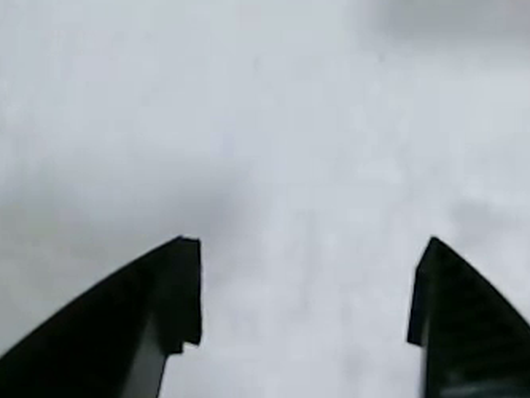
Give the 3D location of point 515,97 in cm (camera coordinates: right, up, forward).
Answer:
(6.5, 2.6, 18.8)

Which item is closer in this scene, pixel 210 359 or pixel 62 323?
pixel 62 323

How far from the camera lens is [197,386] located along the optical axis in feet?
0.55

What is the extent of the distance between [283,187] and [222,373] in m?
0.05

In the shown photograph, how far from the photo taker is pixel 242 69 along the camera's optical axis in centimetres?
18.8

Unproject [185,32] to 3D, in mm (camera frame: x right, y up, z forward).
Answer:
(-21, 45, 189)

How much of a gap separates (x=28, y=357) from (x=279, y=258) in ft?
0.28

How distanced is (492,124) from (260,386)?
0.09m

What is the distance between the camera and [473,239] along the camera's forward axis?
0.587 feet

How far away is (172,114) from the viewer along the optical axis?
7.24 inches

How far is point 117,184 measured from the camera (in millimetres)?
179

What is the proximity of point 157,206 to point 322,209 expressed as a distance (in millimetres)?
41

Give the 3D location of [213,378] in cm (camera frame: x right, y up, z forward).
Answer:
(-1.2, -4.1, 16.9)

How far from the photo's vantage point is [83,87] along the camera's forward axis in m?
0.18

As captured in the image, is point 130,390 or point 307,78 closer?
point 130,390

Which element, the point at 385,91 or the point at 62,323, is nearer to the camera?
the point at 62,323

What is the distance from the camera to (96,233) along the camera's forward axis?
176mm

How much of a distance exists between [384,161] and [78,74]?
3.25 inches

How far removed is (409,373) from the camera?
0.561ft

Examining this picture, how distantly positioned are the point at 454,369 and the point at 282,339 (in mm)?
77

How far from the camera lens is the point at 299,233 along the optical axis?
178 millimetres
